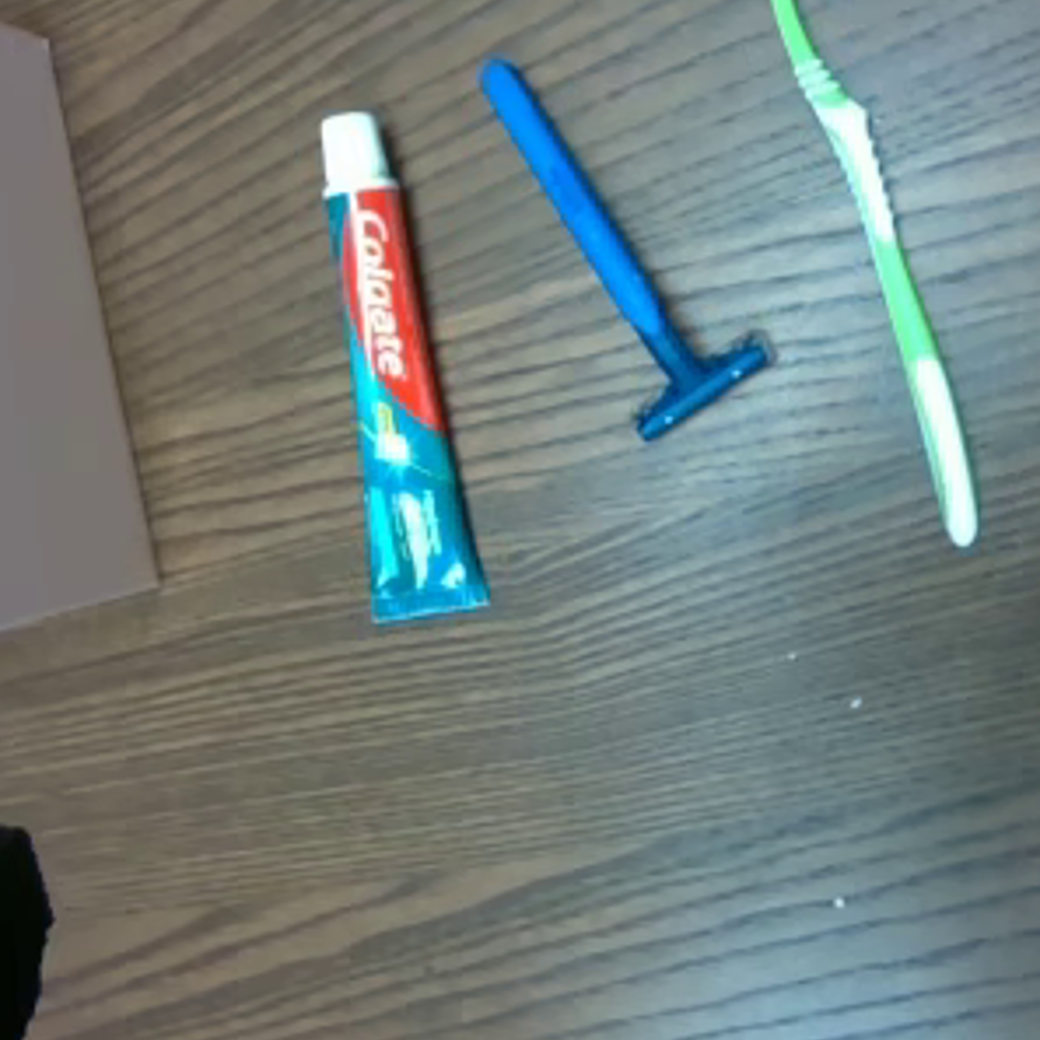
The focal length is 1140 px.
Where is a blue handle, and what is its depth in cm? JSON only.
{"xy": [516, 103], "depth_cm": 31.5}
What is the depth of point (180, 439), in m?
0.37
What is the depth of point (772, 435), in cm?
31.2
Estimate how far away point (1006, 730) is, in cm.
29.9
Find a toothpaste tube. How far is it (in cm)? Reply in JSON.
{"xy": [428, 579], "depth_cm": 33.2}
